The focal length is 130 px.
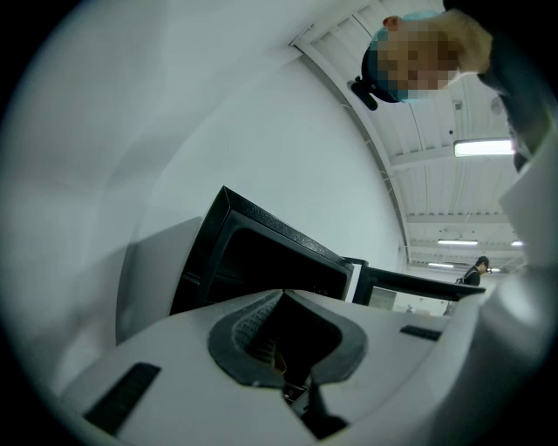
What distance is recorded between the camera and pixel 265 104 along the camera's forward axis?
572 mm

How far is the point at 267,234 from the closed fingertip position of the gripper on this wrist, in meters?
0.081

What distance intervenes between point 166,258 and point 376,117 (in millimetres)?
2300

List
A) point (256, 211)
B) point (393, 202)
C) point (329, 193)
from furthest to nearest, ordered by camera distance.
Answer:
point (393, 202)
point (329, 193)
point (256, 211)

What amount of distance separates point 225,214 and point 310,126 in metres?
0.937

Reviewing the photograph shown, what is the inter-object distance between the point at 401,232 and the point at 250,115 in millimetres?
4187

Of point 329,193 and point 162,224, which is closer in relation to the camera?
point 162,224

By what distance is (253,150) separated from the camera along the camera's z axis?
537 millimetres

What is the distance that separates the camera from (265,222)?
0.578ft

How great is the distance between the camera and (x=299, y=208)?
2.244ft

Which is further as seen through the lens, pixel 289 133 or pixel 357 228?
pixel 357 228

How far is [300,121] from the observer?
28.14 inches

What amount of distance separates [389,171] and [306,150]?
5.927 feet

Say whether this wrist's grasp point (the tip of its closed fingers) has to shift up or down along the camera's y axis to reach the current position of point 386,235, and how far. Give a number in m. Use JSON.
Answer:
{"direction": "down", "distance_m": 0.161}

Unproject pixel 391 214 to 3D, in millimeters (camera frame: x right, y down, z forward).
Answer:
(2033, -140, 1992)

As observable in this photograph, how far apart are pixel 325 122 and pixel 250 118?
69.7cm

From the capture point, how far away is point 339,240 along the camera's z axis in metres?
0.906

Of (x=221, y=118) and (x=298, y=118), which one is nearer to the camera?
(x=221, y=118)

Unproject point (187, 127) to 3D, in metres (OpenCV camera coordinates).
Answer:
(-0.338, -0.345, 0.356)

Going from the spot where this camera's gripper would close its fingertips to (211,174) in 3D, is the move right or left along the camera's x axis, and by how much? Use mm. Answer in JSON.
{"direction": "left", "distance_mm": 263}

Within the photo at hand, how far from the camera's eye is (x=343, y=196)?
950mm

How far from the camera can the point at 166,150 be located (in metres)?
0.324

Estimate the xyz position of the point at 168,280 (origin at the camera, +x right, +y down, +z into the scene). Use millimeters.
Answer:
(-381, 198, 349)

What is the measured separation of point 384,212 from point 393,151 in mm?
971

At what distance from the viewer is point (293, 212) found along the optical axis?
66.0cm

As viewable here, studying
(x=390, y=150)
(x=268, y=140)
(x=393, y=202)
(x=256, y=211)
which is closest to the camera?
(x=256, y=211)

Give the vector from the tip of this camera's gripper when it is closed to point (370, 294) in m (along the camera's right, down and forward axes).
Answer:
(0.212, 0.125, 0.151)
